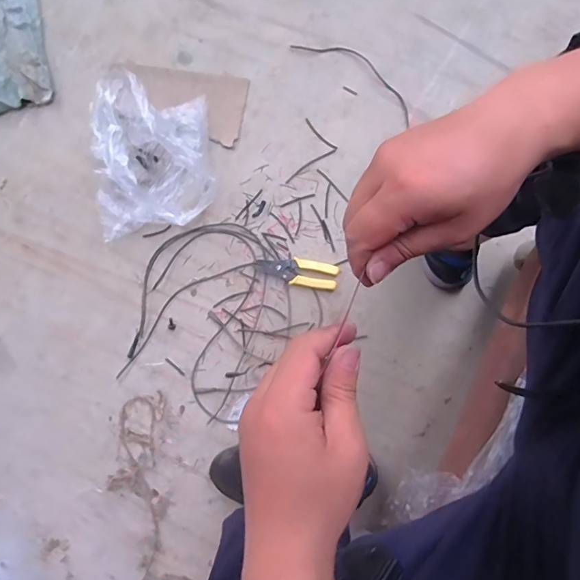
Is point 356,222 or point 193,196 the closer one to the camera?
point 356,222

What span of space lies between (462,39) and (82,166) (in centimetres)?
84.8

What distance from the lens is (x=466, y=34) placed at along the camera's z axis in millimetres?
889

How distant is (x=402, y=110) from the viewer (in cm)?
86.1

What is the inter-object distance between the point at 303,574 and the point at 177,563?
0.673 metres

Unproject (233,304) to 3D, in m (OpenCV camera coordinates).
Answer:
(-0.108, 0.028, 0.815)

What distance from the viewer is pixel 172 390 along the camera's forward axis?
0.793 meters

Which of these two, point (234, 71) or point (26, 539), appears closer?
point (26, 539)

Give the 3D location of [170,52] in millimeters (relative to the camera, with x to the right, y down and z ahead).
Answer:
(-257, -512, 900)

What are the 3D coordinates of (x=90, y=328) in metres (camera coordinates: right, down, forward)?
(-0.382, 0.073, 0.822)

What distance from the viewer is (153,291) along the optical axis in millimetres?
826

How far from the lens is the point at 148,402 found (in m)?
0.791

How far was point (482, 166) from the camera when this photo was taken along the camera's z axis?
0.214 m

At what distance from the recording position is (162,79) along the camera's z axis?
88.0 cm

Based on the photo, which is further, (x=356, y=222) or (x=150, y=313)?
(x=150, y=313)

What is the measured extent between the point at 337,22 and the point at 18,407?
3.309ft

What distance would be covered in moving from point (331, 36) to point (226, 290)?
0.595 meters

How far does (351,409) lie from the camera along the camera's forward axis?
23.6 centimetres

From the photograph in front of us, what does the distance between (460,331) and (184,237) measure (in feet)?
1.851

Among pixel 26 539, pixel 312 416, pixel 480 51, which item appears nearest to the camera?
pixel 312 416

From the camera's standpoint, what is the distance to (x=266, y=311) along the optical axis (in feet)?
2.666

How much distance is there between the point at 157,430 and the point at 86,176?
1.692ft

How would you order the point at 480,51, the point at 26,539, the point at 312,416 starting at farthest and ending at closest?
the point at 480,51 → the point at 26,539 → the point at 312,416
